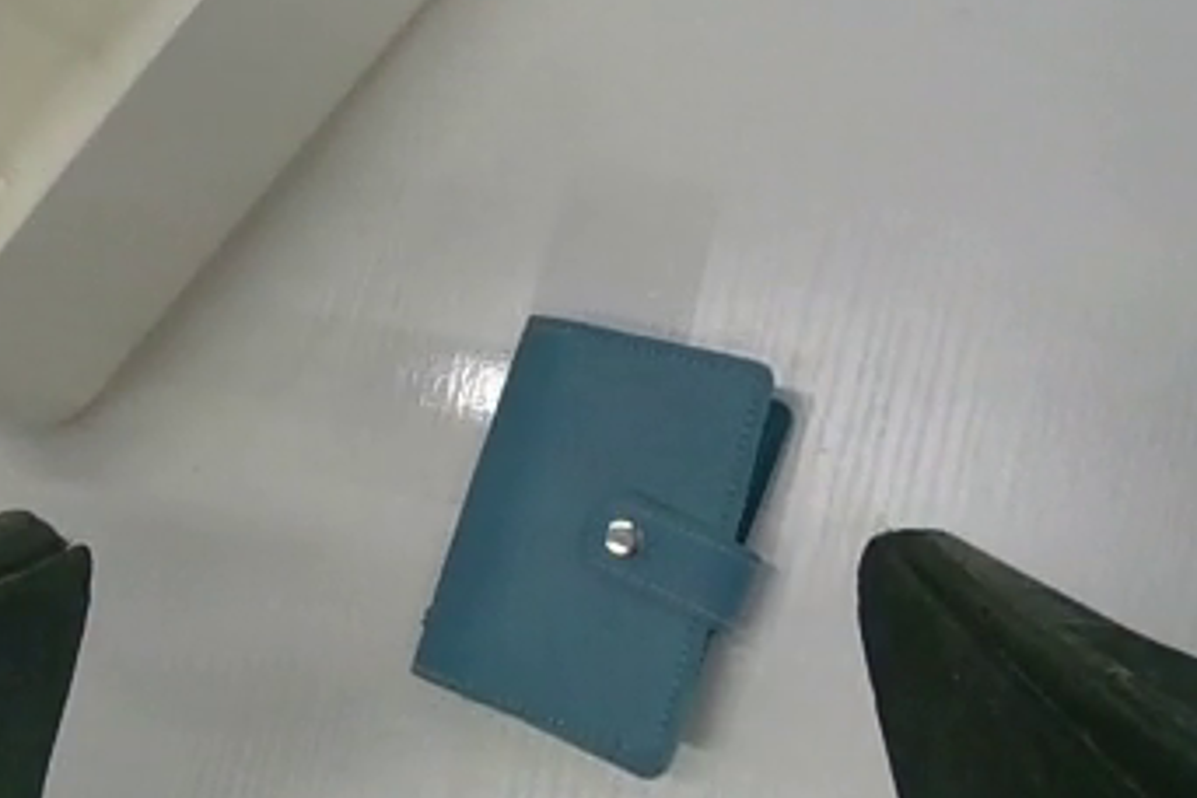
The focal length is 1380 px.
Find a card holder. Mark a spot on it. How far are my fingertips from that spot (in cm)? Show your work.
Where the fingertips would meet: at (465, 554), depth ≈ 14.9 cm
Card holder: at (603, 565), depth ≈ 34.9 cm
Forward = object depth - fingertip depth = 34.9 - 14.9 = 20.0 cm
Right of the fingertips ≈ 3.2 cm
Down from the fingertips ≈ 2.8 cm
Straight-line distance = sqrt(forward^2 + right^2 + down^2) = sqrt(20.0^2 + 3.2^2 + 2.8^2) = 20.4 cm
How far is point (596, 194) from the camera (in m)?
0.39
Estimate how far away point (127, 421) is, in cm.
44.2
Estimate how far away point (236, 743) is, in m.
0.40
